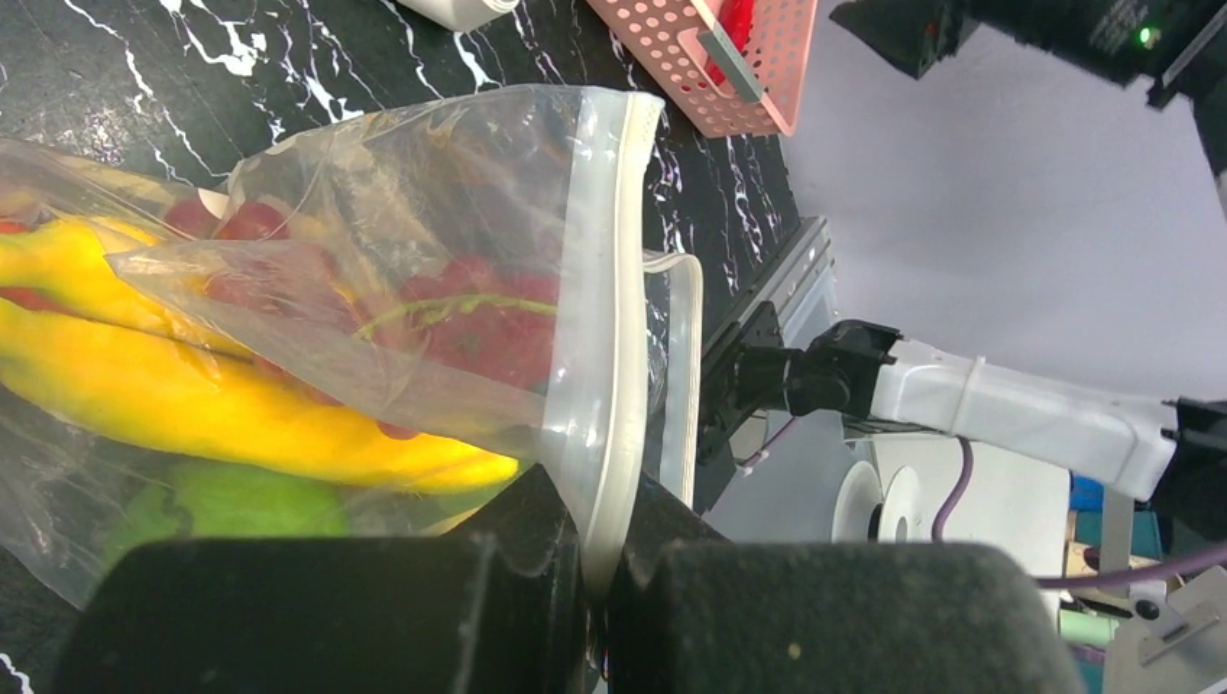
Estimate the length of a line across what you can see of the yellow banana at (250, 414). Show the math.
Physical size ≈ 2.8 cm
Opposite edges: (237, 462), (261, 375)
Size in the image = √((261 − 237)² + (462 − 375)²) = 90 px
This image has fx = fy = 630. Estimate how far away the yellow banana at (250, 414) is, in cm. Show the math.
Distance from the camera = focal length × physical size ÷ size in the image = 630 × 2.8 ÷ 90 = 19.6 cm
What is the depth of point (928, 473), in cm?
99.7
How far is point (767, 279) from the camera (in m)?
0.695
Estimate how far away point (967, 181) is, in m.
0.675
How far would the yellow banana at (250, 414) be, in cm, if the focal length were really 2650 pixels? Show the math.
Distance from the camera = focal length × physical size ÷ size in the image = 2650 × 2.8 ÷ 90 = 82.4 cm
